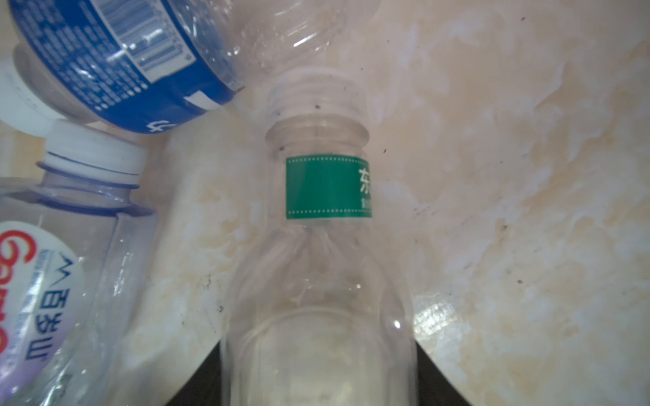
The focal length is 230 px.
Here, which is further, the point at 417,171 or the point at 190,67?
the point at 417,171

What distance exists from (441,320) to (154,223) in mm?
160

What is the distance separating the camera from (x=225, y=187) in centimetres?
12.7

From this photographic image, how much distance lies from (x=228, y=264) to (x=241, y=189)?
0.128 feet

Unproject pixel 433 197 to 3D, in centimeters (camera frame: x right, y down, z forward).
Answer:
(6.1, 0.1, 11.9)

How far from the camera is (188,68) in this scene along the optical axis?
0.269 ft

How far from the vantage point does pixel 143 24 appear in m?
0.072

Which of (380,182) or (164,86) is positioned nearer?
(164,86)

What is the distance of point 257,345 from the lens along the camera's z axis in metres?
0.090

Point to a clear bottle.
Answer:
[318,281]

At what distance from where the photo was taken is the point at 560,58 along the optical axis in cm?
11.8

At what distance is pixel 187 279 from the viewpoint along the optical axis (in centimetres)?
12.6

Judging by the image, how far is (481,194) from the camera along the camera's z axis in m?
0.117

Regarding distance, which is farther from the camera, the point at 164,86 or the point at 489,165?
the point at 489,165

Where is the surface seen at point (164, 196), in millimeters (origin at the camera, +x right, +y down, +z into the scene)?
(-87, 1, 129)

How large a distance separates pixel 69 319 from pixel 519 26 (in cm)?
25.0

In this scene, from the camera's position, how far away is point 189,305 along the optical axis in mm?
125

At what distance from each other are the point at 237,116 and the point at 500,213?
0.485ft
